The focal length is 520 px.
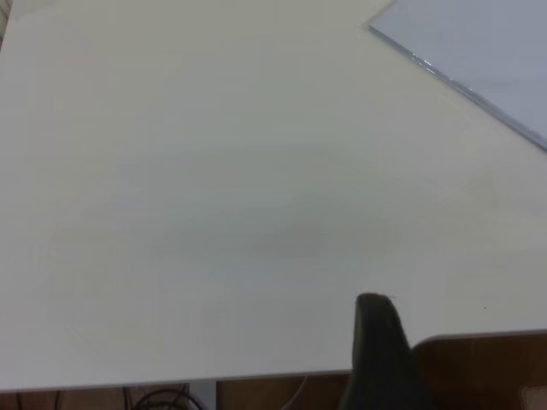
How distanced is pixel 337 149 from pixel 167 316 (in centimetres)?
23.8

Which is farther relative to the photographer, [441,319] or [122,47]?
[122,47]

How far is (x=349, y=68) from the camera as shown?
59.2 centimetres

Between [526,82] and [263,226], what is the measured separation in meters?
0.33

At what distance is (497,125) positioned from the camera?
1.809 feet

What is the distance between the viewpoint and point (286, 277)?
48.8 cm

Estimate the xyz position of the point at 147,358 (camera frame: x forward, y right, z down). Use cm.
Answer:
(46.1, -11.5, 12.9)

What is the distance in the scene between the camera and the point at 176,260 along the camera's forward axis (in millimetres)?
500

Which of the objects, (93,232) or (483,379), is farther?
(483,379)

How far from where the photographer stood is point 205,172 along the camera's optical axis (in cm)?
54.0

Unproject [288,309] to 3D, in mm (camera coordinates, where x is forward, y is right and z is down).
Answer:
(475, 8, 90)

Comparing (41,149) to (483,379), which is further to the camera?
(483,379)

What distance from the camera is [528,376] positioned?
1.11m

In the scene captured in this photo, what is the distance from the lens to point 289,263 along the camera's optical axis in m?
0.49

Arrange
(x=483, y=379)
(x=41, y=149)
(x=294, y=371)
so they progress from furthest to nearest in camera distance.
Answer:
(x=483, y=379) → (x=41, y=149) → (x=294, y=371)

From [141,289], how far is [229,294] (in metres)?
0.08

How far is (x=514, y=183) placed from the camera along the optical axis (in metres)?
0.52

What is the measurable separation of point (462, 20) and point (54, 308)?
537mm

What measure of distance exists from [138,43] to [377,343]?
1.949ft

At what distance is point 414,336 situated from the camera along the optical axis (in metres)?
0.46

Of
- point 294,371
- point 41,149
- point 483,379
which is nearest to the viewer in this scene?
point 294,371

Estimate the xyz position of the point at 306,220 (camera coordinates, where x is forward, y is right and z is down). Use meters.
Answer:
(0.513, 0.027, 0.009)

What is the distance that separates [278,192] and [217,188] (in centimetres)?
6.2
